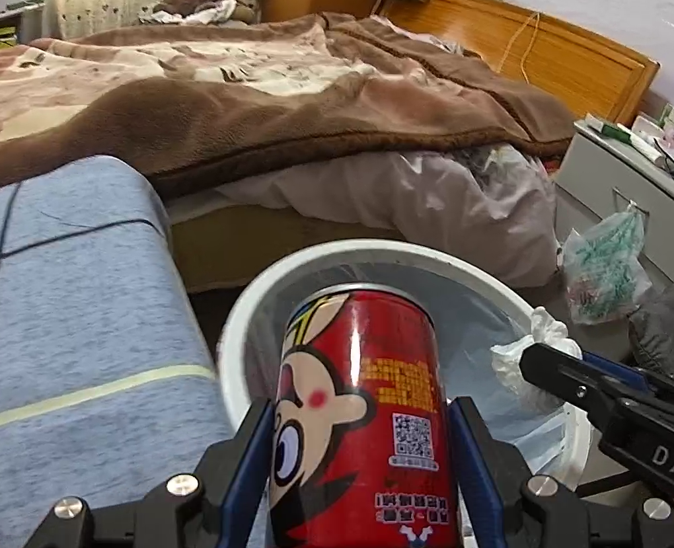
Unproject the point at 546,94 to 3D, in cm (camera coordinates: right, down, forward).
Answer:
(58.2, -52.1, 96.6)

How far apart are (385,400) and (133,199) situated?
31.8cm

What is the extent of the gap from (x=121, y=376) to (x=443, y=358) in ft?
0.857

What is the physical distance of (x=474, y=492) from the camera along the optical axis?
0.080 meters

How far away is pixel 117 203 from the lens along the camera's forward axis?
1.036ft

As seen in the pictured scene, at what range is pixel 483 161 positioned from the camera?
2.456 ft

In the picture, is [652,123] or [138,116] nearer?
[138,116]

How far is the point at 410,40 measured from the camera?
54.91 inches

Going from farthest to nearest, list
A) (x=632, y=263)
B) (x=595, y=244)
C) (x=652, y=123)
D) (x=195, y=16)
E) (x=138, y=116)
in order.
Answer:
(x=195, y=16) > (x=652, y=123) > (x=595, y=244) > (x=632, y=263) > (x=138, y=116)

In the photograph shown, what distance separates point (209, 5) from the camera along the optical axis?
75.70 inches

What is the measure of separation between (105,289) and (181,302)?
0.178 ft

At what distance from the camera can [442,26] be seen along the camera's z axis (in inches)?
58.96

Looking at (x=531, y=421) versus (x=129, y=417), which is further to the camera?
(x=531, y=421)

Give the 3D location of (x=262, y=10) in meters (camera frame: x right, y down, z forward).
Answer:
(-0.496, -1.698, 2.189)

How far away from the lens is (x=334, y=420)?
3.61 inches

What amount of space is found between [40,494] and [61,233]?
0.212 metres

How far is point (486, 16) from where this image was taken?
130.2 centimetres

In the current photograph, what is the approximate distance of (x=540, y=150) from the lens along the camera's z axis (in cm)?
86.2

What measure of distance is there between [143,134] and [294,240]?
0.285 meters

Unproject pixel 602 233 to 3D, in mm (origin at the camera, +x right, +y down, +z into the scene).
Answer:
(544, -94, 709)

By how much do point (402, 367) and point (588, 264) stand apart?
2.661 ft

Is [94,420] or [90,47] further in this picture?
[90,47]

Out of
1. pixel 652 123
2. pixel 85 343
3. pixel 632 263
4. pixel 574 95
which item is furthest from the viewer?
pixel 574 95
